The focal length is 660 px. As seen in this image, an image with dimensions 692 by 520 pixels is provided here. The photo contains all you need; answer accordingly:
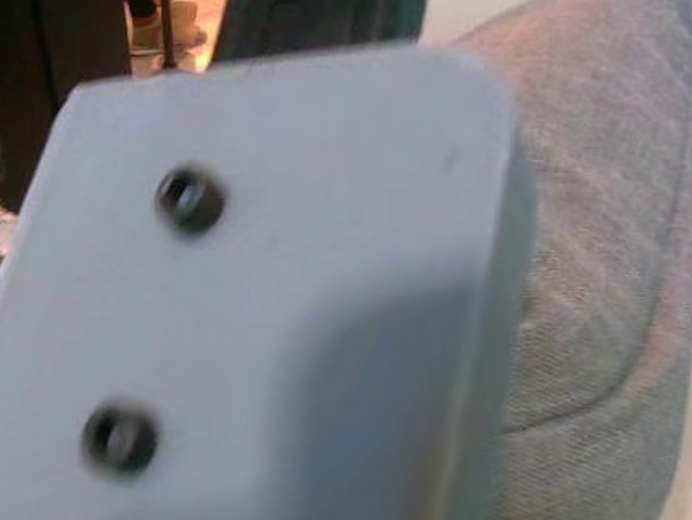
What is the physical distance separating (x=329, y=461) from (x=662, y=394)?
0.140 metres

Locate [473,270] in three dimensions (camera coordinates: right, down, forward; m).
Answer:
(0.013, 0.001, 0.072)

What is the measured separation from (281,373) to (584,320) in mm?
118

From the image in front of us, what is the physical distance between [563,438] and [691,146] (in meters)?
0.124

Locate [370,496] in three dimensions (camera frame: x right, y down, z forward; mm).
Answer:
(3, 25, 70)

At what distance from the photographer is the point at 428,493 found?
0.069 metres

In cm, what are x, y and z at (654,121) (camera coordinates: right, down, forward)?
(10.0, -4.5, 23.0)

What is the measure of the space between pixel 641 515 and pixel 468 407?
0.447 feet

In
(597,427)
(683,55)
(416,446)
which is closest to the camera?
(416,446)

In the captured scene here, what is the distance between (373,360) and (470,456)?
0.016 meters

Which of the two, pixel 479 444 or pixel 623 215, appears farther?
pixel 623 215

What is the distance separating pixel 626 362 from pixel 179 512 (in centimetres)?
14.0

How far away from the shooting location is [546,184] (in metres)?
0.194

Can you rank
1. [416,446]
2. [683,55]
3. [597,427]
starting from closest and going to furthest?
[416,446], [597,427], [683,55]

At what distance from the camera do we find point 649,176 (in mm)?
214

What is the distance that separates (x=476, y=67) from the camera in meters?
0.071

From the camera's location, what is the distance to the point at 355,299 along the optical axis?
74 mm

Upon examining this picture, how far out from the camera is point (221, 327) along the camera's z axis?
72 mm

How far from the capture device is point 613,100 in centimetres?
22.6

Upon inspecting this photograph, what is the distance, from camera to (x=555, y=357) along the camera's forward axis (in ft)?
0.544

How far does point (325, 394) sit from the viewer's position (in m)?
0.073

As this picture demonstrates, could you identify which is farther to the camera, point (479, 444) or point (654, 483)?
point (654, 483)
